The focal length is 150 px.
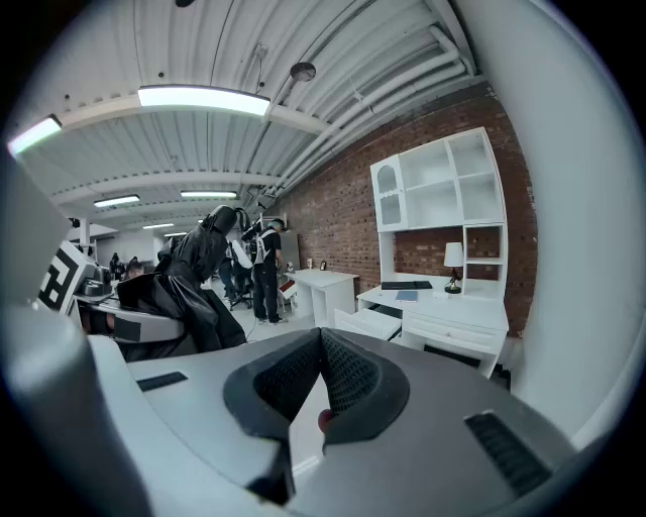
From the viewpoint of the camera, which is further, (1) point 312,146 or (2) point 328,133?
(1) point 312,146

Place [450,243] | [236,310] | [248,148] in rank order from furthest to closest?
[236,310]
[248,148]
[450,243]

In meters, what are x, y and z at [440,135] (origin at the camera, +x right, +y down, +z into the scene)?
(1.083, -1.094, 0.961)

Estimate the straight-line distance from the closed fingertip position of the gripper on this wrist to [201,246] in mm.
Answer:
190

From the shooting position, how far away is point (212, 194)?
274.3cm

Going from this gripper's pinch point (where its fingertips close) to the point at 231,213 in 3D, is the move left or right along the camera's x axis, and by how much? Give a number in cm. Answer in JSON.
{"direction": "left", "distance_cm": 14.4}

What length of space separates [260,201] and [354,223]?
315.2 centimetres

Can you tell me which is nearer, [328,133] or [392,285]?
[392,285]

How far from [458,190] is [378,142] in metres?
1.164

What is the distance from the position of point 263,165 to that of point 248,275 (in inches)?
87.60

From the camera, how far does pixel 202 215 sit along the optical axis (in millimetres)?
4299

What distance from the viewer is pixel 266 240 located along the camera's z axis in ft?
6.921

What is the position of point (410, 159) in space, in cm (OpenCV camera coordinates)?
(77.1, -84.3, 109.0)

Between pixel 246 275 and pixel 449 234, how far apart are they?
123.82 inches

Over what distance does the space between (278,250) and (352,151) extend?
1738 mm

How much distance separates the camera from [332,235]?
92.79 inches

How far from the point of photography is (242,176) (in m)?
2.777

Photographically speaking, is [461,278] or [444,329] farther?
[461,278]

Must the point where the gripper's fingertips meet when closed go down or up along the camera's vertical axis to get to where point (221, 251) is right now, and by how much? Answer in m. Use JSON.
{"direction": "up", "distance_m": 0.059}

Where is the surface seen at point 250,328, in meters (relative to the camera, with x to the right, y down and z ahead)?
(-1.095, 1.128, 2.109)

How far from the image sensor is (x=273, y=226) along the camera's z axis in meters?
2.313

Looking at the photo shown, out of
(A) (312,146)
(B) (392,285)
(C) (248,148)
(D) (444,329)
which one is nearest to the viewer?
(D) (444,329)

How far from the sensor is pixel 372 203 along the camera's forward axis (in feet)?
5.583

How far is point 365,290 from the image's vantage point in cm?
194.0

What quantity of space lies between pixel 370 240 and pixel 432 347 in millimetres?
1328

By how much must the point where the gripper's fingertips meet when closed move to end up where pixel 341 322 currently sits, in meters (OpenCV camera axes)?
(0.145, 0.410, 0.896)

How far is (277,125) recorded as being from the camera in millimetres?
1693
